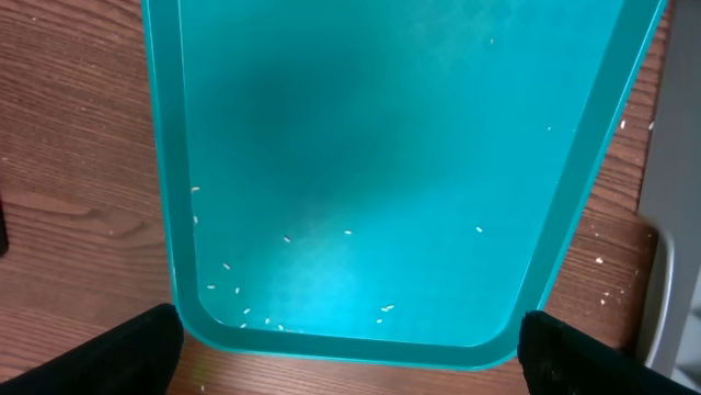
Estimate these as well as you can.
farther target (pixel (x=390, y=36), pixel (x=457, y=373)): Pixel (x=457, y=373)
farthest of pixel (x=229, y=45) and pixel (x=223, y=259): Pixel (x=223, y=259)
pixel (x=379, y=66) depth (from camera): 232 mm
